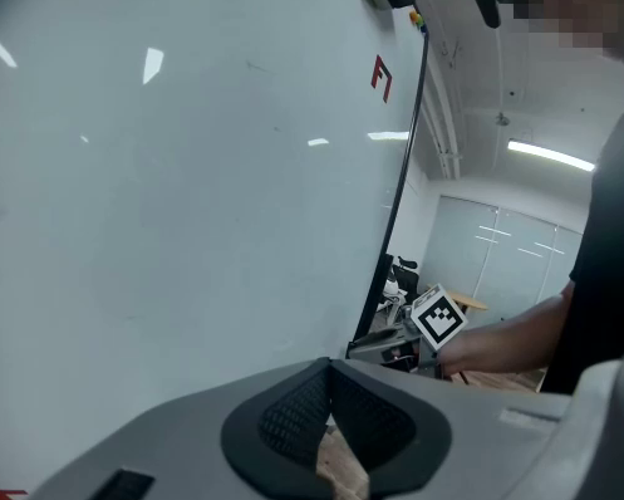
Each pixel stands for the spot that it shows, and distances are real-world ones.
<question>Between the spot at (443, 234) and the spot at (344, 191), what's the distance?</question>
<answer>They're about 3.778 metres apart.</answer>
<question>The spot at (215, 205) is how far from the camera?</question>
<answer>Roughly 0.118 metres.</answer>
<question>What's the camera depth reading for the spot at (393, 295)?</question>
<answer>It's about 1.403 metres away.</answer>
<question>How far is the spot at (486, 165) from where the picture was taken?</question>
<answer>It's roughly 2.578 metres from the lens.</answer>
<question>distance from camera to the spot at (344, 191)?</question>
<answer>Estimated at 0.212 metres.</answer>
